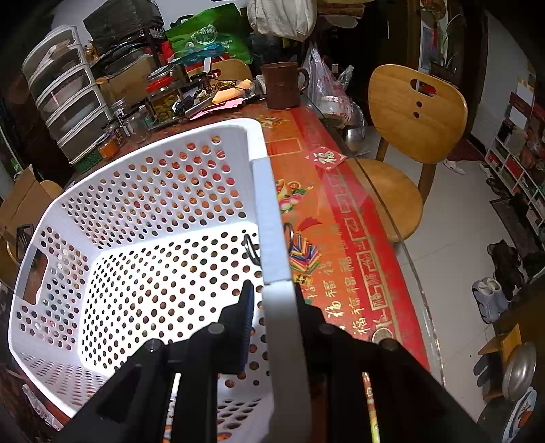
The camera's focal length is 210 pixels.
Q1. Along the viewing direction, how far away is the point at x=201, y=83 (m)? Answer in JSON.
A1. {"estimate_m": 0.517}

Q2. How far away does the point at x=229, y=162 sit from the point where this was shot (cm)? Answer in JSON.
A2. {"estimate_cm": 17.6}

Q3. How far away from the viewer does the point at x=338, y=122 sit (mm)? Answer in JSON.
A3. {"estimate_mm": 698}

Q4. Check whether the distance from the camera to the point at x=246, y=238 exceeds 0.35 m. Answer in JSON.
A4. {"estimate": false}

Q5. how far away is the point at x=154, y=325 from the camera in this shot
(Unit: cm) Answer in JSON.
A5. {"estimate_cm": 18.2}

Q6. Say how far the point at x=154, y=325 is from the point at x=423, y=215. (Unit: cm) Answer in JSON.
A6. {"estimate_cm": 146.3}

